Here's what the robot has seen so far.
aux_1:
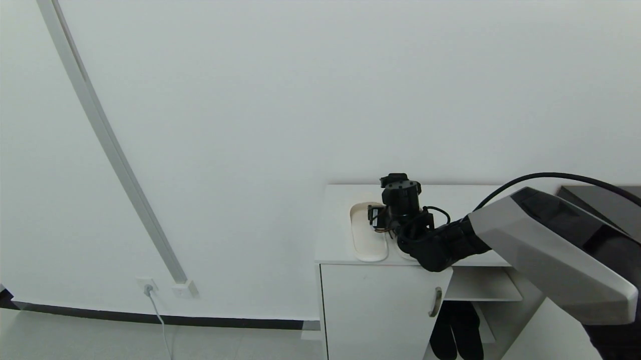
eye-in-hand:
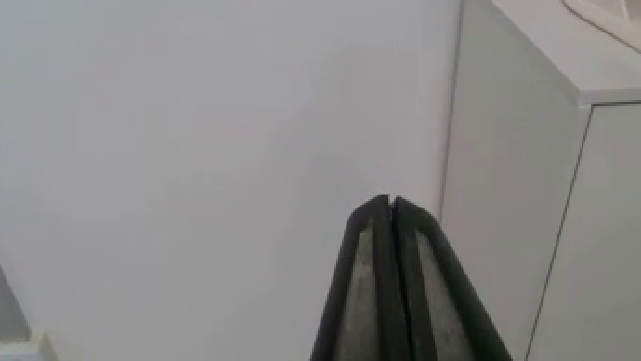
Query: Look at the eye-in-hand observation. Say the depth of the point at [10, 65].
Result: Estimated at 0.696 m.
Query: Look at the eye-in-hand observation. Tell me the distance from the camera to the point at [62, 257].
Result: It's roughly 0.828 m from the lens.
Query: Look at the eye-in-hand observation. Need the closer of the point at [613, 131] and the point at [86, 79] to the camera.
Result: The point at [613, 131] is in front.
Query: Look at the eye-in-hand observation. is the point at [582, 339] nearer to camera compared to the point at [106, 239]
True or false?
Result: True
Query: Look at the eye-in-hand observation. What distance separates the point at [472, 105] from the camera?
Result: Somewhere near 0.677 m.
